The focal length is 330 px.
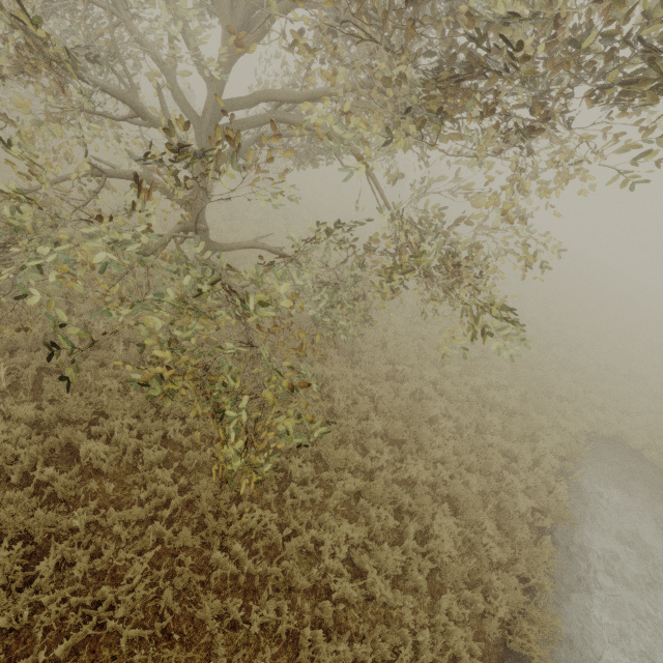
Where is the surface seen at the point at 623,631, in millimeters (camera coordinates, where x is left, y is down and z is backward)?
(-6148, 6322, -6988)

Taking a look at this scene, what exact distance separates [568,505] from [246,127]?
1126 centimetres

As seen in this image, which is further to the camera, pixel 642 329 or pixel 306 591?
pixel 642 329

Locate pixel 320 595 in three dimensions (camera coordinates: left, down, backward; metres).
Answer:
(0.18, 4.42, -5.55)

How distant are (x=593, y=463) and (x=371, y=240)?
10.9 m

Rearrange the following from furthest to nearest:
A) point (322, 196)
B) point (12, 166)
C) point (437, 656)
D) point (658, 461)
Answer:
point (322, 196) → point (658, 461) → point (437, 656) → point (12, 166)

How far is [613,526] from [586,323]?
14.8 m

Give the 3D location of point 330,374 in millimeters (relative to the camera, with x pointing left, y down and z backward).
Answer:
(14, 1144, -8820)

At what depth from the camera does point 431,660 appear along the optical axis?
5102 millimetres

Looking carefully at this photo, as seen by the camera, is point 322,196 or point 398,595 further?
point 322,196

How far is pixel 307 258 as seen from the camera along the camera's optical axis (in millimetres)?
6230

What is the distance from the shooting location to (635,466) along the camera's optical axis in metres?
11.3

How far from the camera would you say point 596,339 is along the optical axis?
18.8 metres

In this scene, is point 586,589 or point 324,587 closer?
point 324,587

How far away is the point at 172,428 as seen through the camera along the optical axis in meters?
6.54

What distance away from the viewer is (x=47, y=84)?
14023mm

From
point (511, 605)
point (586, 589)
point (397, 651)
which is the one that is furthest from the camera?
point (586, 589)

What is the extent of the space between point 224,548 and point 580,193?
7000mm

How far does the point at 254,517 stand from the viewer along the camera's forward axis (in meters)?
6.13

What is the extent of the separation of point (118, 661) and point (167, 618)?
0.62m

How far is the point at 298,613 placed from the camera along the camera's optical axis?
5.27 m

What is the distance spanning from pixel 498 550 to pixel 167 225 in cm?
1402

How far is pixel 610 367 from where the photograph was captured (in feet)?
53.7
